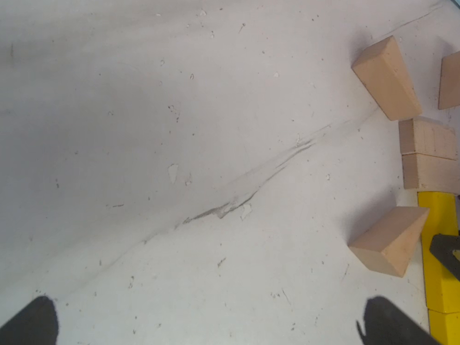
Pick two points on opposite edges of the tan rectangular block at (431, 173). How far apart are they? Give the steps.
Physical size ≈ 2.9 cm
Edge pixels: (430, 191), (433, 156)
Apparent size = √((433 − 430)² + (191 − 156)²) = 35 px
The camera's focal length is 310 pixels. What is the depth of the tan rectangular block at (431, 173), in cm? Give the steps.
Distance = focal length × physical size / apparent size = 310 × 2.9 / 35 = 25.7 cm
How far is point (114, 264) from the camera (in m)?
0.17
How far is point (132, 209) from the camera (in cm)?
18.1
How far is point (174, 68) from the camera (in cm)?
20.6
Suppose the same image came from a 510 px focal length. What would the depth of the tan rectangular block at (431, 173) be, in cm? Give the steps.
Distance = focal length × physical size / apparent size = 510 × 2.9 / 35 = 42.3 cm
